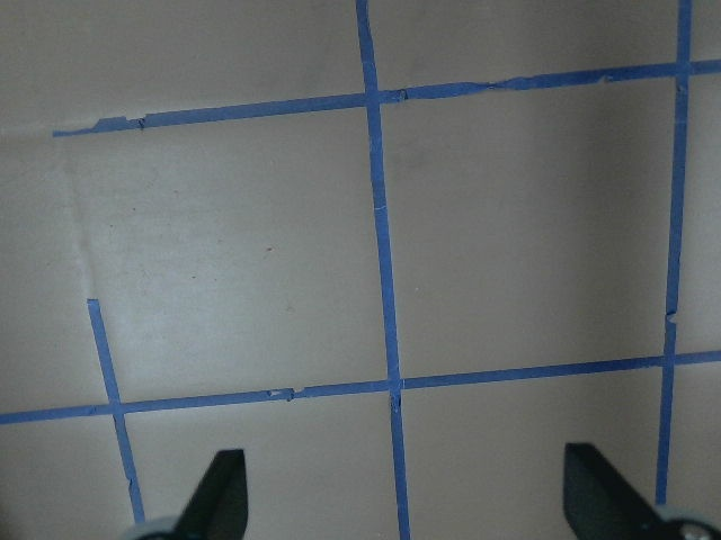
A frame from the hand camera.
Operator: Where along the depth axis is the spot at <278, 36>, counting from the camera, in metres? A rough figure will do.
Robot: 0.39 m, roughly.
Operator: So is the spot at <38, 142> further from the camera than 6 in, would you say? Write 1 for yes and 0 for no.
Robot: 1
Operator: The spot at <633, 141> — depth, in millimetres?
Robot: 407 mm or so.
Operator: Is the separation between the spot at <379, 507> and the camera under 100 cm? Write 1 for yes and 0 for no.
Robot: 1
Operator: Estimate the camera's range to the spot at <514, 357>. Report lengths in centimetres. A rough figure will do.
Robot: The depth is 45 cm.
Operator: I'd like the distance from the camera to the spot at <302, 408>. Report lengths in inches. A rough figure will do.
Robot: Estimated at 18 in.
